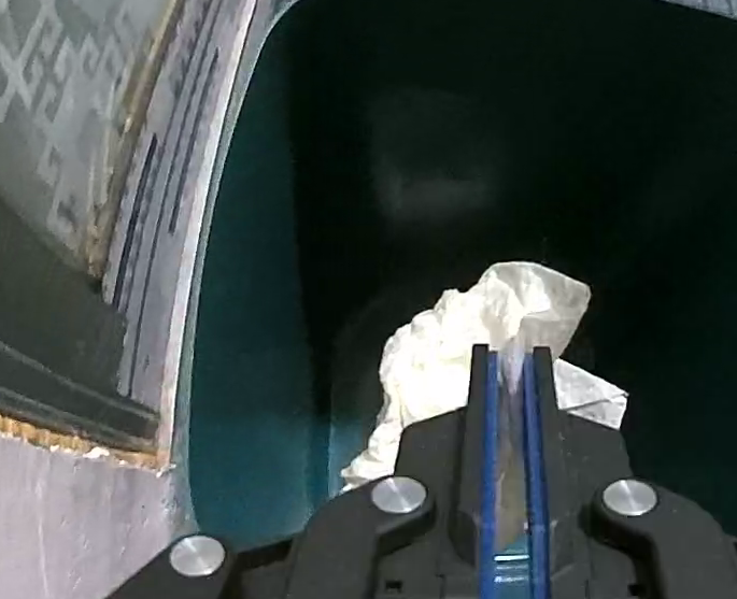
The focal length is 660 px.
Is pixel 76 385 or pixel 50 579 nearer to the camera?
pixel 50 579

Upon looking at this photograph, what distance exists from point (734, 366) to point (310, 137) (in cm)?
21.9

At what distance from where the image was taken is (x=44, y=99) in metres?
0.248

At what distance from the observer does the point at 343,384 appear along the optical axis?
1.420 ft

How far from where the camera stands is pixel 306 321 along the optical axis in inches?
13.95

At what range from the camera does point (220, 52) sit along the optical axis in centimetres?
44.8

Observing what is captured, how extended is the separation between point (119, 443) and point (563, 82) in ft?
0.893

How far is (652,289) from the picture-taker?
14.02 inches

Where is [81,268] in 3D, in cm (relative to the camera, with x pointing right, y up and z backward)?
(-14.4, 1.1, -30.9)

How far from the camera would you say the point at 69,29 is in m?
0.256

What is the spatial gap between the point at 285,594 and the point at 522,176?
0.280 m

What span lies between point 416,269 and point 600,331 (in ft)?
0.431

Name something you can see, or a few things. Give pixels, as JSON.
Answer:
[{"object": "crumpled white tissue", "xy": [473, 337]}]

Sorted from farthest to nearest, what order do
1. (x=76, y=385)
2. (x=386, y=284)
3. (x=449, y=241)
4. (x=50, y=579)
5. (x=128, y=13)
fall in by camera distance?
(x=386, y=284) → (x=449, y=241) → (x=128, y=13) → (x=76, y=385) → (x=50, y=579)

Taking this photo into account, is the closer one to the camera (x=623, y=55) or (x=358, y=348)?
(x=623, y=55)

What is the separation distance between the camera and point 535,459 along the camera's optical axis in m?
0.097

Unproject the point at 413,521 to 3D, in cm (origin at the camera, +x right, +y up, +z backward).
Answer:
(0.5, -2.9, -8.5)

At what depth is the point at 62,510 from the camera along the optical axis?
211mm
